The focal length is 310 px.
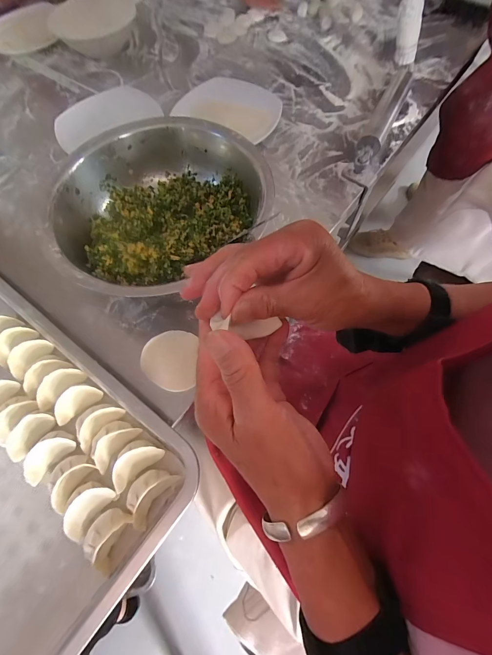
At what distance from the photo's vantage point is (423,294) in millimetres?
242

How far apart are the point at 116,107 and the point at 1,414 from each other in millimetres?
587

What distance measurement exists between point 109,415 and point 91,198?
1.024 ft

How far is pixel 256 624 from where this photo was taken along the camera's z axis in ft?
1.320

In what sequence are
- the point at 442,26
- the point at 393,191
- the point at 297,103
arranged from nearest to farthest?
the point at 297,103
the point at 442,26
the point at 393,191

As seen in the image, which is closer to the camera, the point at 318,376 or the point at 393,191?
the point at 318,376

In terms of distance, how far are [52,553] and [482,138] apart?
0.978 meters

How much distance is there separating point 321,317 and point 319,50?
72.9 cm

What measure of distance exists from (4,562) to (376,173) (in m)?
0.686

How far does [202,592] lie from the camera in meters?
0.791

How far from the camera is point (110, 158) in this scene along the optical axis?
0.449 m

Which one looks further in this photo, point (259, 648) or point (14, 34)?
point (14, 34)

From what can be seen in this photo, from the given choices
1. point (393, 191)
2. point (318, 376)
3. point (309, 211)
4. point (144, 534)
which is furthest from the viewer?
point (393, 191)

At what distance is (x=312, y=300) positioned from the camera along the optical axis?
0.203m

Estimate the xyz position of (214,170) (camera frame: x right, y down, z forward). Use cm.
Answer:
(-4.8, -23.8, 46.6)

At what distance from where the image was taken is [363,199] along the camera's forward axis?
502 millimetres

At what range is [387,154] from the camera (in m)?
0.520

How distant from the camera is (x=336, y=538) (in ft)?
0.565

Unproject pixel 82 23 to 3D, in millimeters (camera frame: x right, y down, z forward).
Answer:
(-372, -693, 699)

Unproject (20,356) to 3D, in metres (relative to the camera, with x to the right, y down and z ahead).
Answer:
(-0.264, 0.035, 0.360)

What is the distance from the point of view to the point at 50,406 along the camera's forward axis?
34.9cm

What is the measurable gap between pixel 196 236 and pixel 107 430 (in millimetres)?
250

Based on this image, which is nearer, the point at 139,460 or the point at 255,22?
the point at 139,460
